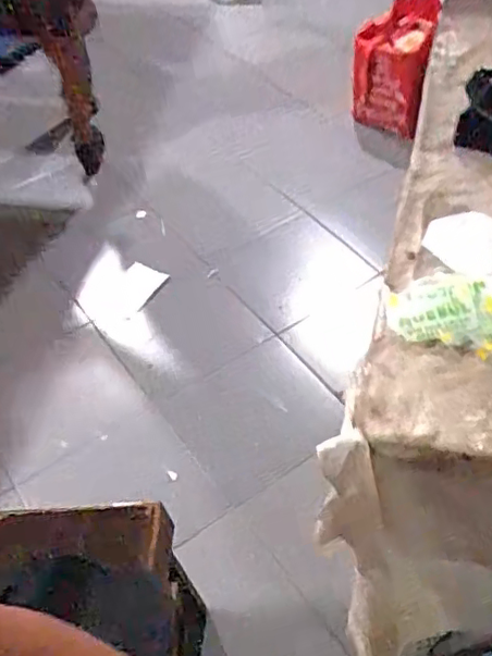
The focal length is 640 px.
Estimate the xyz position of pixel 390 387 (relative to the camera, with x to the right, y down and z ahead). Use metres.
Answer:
(0.125, 0.052, 0.544)

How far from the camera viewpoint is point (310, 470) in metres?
1.491

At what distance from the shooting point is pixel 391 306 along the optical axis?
618 mm

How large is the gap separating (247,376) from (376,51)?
3.862 ft

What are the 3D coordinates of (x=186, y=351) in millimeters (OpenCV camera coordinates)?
(-166, 75, 1900)

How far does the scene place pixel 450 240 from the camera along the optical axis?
2.212 feet

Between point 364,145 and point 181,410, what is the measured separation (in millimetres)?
1270

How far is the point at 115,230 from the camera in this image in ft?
7.223

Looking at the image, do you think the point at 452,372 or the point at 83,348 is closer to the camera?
the point at 452,372

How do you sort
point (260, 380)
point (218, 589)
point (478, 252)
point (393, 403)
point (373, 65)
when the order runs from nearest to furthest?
1. point (393, 403)
2. point (478, 252)
3. point (218, 589)
4. point (260, 380)
5. point (373, 65)

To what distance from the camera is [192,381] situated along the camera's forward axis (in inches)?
75.00

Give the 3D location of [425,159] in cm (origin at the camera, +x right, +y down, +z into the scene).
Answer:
(21.4, -19.9, 77.4)

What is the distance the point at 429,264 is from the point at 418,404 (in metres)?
0.184

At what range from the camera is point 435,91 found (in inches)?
34.47

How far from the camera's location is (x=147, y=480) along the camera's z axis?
5.280 ft

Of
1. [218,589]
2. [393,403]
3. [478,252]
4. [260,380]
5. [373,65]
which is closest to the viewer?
[393,403]

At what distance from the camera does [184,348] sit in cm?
189.6

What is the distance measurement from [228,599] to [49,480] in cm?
53.9

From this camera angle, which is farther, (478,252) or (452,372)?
(478,252)

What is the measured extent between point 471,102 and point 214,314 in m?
1.213

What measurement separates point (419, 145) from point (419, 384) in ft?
1.203

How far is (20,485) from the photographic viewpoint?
1.646 m

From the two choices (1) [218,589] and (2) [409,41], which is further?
(2) [409,41]
